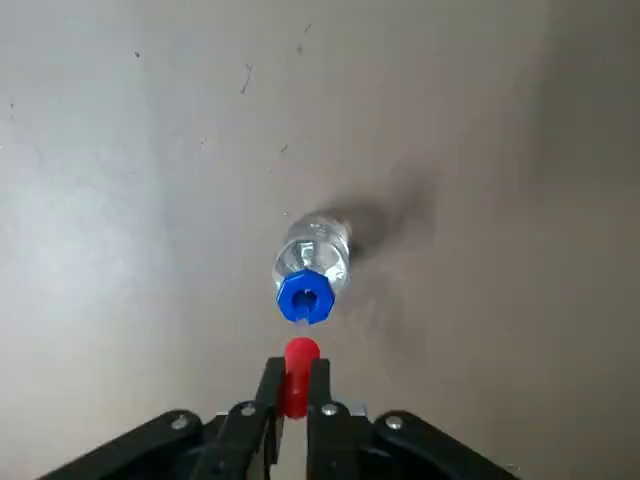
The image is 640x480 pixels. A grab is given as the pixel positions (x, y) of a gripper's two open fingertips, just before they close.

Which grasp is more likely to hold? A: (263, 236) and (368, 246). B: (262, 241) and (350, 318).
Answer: B

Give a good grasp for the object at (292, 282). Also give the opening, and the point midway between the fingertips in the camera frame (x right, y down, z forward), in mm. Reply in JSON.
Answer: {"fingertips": [[265, 271], [356, 280]], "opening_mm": 63, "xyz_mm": [-7, 24, 268]}

